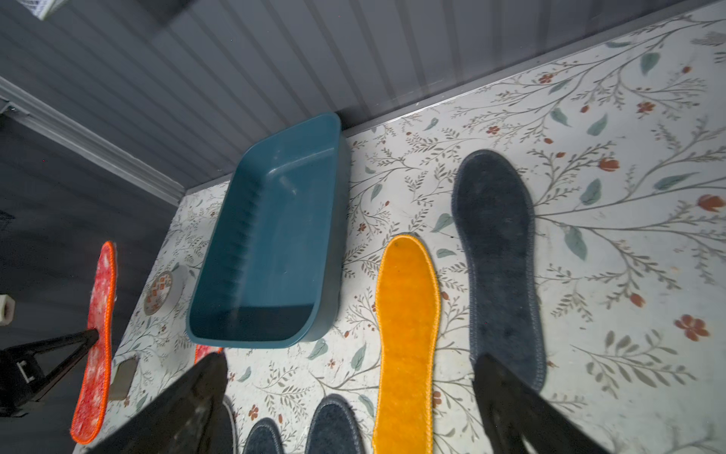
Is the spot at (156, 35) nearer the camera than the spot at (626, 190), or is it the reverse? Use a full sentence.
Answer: Between the spot at (156, 35) and the spot at (626, 190), the one closer to the camera is the spot at (626, 190).
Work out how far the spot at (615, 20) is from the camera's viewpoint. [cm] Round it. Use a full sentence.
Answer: The spot at (615, 20) lies at roughly 32 cm from the camera.
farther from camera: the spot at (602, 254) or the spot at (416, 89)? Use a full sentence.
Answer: Of the spot at (602, 254) and the spot at (416, 89), the more remote from the camera is the spot at (416, 89).
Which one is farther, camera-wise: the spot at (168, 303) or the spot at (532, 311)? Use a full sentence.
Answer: Out of the spot at (168, 303) and the spot at (532, 311), the one further from the camera is the spot at (168, 303).
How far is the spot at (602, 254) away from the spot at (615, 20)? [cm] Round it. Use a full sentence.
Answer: The distance separating the spot at (602, 254) and the spot at (615, 20) is roughly 30 cm.
